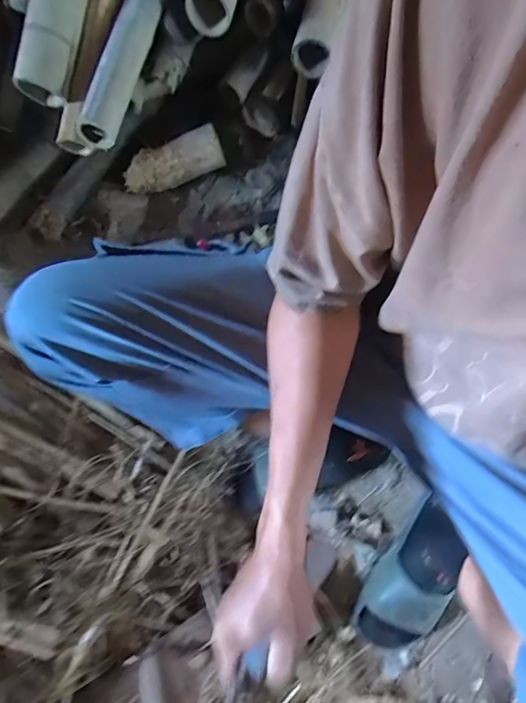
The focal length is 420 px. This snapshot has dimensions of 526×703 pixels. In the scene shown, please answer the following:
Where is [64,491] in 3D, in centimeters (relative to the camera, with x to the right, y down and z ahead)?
(-30.5, 21.4, 64.9)

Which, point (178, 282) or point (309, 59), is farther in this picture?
point (309, 59)

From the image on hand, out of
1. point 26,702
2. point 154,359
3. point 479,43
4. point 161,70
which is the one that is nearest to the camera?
point 479,43

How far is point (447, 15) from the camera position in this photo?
16.9cm

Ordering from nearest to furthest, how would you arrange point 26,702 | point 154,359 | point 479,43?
point 479,43 < point 154,359 < point 26,702

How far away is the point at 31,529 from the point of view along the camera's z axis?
2.152 feet

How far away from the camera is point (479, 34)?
0.17m

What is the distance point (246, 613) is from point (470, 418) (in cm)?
25.7

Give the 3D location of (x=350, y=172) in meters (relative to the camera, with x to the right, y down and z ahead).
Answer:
(0.054, -0.110, 0.256)

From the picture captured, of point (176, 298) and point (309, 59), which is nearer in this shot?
point (176, 298)

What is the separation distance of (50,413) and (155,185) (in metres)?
0.46

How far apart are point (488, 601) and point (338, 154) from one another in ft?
1.71

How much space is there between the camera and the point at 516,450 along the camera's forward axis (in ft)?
1.15

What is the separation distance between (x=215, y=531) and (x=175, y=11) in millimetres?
865

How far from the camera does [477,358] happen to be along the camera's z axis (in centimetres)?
34.8

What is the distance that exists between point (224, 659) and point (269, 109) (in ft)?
2.74

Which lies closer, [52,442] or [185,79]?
[52,442]

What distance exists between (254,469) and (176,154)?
0.59 meters

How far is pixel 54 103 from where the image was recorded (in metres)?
0.64

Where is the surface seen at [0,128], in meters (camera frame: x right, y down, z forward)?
(-0.427, -0.361, 0.682)

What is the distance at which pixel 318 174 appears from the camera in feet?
0.91

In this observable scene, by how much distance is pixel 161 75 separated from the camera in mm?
730

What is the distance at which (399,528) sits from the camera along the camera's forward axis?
27.13 inches
